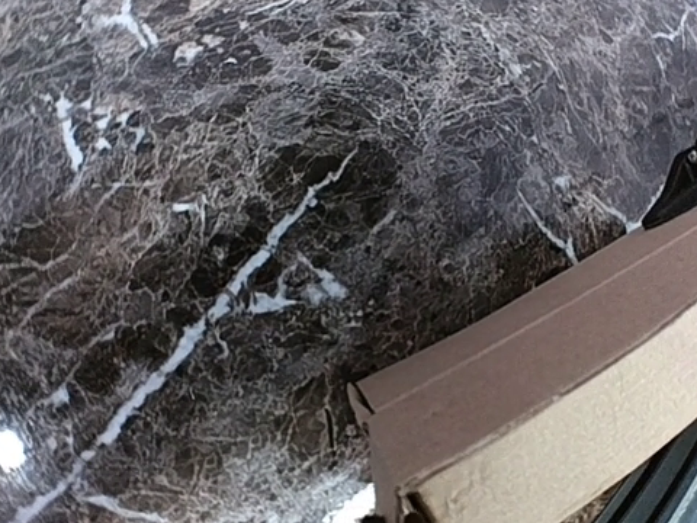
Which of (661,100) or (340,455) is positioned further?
(661,100)

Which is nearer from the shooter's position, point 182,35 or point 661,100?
point 182,35

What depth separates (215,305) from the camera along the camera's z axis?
0.660 ft

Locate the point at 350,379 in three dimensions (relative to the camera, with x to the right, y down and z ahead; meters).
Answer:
(0.001, 0.051, 0.211)

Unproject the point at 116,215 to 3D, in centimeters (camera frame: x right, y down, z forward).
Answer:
(-9.9, -2.0, 19.7)

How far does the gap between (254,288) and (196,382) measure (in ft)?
0.153

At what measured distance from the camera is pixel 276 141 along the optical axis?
22.9cm

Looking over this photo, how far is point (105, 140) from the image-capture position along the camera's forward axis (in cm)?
20.2

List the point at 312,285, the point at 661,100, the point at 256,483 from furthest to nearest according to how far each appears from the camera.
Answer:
1. the point at 661,100
2. the point at 312,285
3. the point at 256,483

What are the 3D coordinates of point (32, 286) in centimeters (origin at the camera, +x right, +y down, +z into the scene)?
(-13.0, 1.0, 17.8)

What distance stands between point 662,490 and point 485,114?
26.5 centimetres

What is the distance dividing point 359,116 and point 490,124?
0.268 ft

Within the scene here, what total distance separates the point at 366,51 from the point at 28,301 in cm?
21.0

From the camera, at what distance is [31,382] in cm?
16.8

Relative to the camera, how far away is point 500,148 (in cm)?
27.3

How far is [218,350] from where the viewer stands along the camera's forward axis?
197 millimetres

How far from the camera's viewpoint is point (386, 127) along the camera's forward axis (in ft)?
0.821

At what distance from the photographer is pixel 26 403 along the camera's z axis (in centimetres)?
16.6

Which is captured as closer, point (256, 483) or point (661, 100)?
point (256, 483)

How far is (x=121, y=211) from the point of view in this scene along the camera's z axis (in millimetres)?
198

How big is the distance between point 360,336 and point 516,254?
0.328ft

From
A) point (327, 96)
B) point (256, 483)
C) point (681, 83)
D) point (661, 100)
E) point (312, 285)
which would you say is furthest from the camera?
point (681, 83)
